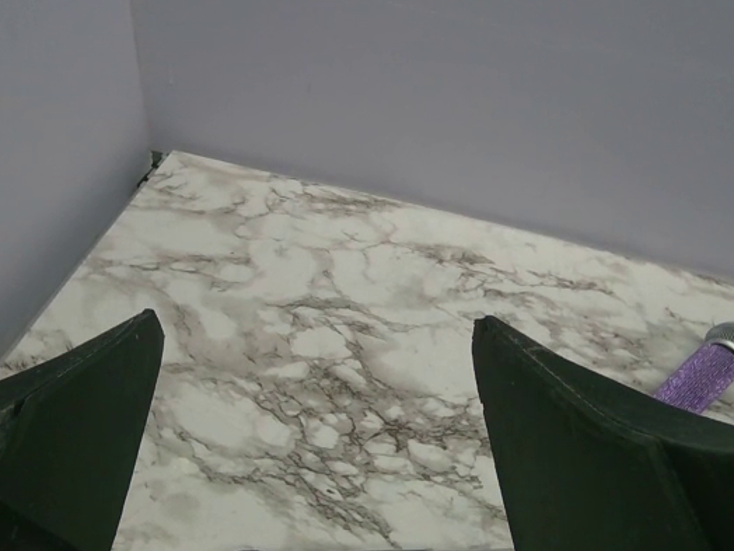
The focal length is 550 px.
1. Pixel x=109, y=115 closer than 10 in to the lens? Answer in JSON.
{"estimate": false}
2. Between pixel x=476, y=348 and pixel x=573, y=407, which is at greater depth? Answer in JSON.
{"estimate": "pixel x=476, y=348"}
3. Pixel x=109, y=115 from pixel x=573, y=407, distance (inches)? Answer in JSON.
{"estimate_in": 25.8}
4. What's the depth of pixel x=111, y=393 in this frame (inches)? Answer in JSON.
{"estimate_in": 4.5}
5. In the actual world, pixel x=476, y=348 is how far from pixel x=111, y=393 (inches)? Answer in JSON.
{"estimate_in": 3.6}
